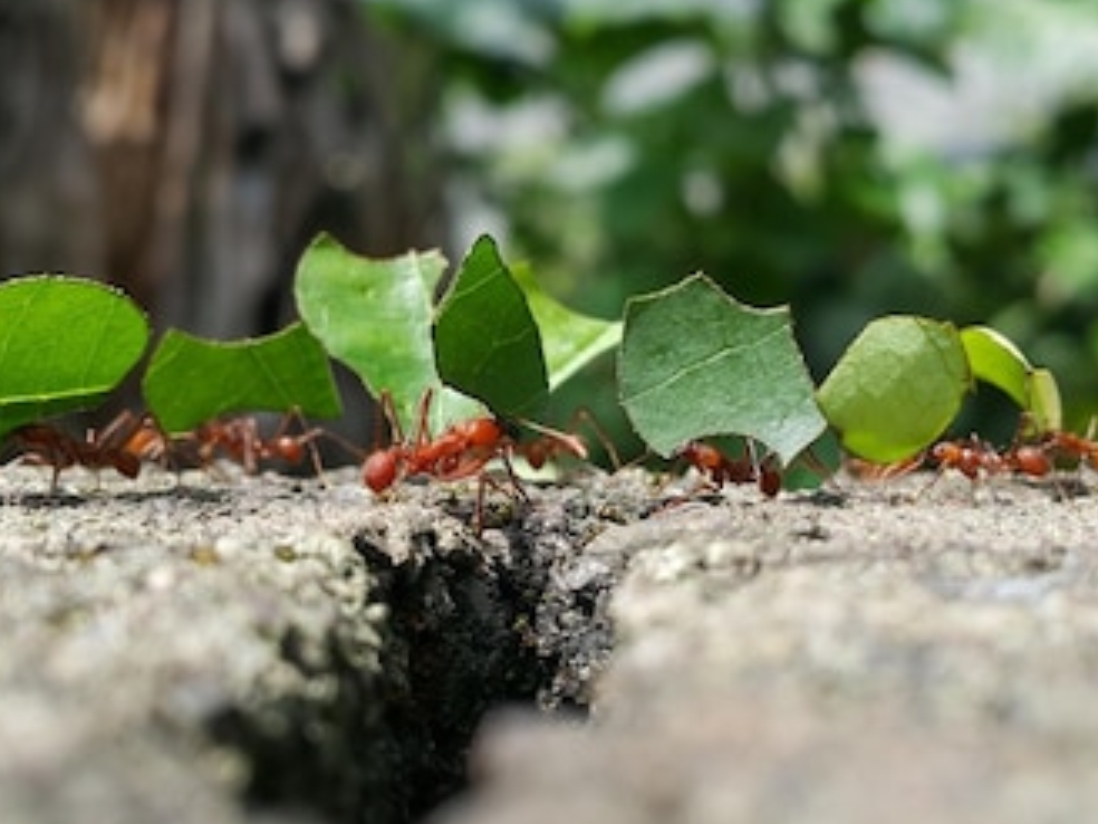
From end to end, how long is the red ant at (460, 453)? 0.012 meters.
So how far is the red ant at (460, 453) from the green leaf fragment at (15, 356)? 0.024 meters.
